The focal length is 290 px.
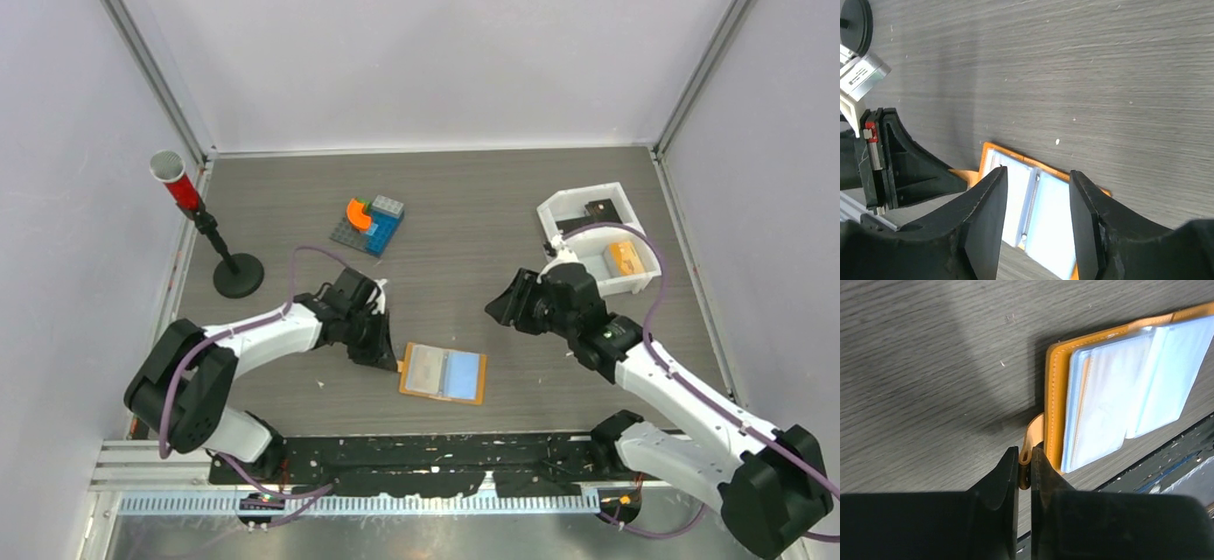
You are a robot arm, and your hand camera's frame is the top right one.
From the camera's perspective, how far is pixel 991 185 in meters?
0.115

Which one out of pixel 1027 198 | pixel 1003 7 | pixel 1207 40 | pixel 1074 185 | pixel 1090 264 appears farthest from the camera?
pixel 1003 7

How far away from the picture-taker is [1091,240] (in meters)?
0.079

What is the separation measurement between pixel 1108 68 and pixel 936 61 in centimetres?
25.7

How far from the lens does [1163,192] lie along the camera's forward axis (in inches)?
8.77

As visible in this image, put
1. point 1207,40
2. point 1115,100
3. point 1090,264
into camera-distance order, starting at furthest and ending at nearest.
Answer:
point 1115,100 → point 1207,40 → point 1090,264

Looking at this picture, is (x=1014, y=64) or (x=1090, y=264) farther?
(x=1014, y=64)

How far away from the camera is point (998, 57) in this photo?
1.078 feet

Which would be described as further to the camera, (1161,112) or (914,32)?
(914,32)

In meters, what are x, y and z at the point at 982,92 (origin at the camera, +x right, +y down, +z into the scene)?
(-0.054, -0.057, 0.349)

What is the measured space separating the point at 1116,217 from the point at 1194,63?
17.5cm

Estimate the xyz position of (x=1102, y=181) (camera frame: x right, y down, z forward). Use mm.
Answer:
(69, 38, 256)

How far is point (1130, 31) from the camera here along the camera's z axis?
23.2 centimetres

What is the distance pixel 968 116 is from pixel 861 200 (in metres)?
0.386

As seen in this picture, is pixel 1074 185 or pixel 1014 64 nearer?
pixel 1074 185

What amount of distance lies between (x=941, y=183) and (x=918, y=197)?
2.9cm

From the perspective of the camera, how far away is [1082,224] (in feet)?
0.314

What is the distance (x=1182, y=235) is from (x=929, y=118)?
16.70 inches

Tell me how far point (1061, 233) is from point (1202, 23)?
0.212 m

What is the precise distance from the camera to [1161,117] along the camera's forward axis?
220mm

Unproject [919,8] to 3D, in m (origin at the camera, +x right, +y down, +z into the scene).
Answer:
(-0.154, -0.190, 0.422)

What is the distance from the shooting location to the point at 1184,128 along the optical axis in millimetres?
210

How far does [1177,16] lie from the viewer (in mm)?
209
